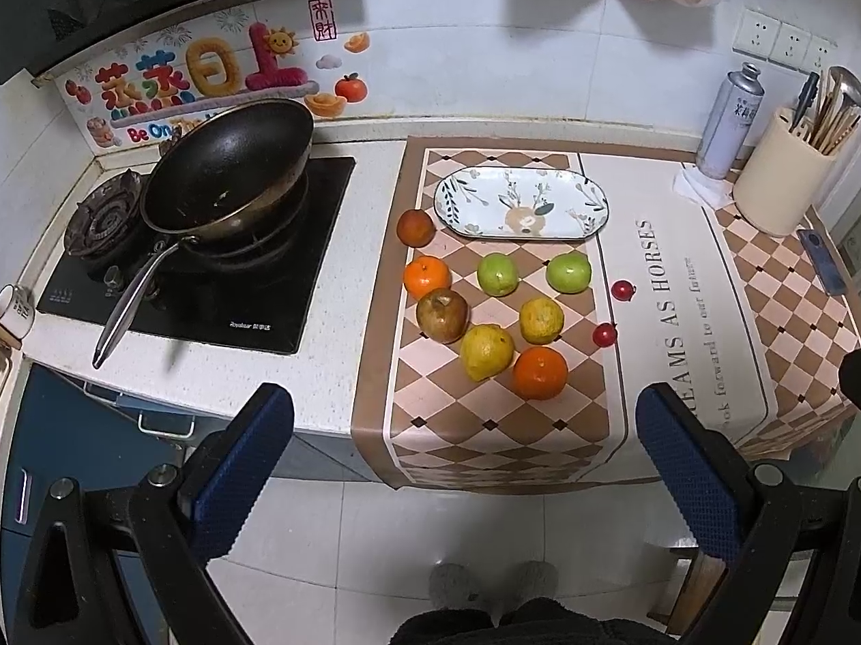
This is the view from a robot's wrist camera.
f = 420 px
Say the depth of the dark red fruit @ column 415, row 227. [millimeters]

Its depth is about 604 mm.

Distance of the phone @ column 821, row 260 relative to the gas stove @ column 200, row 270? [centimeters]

113.6 cm or so.

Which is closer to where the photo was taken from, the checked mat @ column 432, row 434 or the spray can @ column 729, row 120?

The checked mat, it seems.

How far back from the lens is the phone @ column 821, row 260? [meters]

Close to 0.586 m.

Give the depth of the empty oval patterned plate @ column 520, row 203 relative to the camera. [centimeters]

67.5 cm or so.

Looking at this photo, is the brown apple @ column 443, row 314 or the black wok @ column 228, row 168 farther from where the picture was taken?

The black wok.

